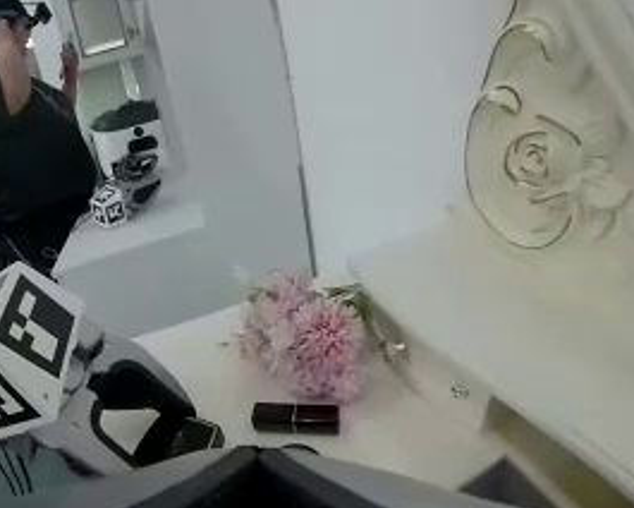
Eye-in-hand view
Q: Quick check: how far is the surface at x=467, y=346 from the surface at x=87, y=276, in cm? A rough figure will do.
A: 77
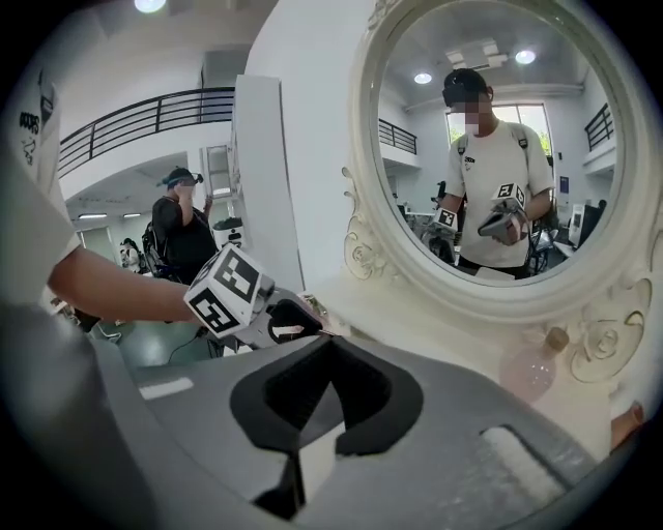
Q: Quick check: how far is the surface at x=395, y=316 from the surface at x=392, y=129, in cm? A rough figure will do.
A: 555
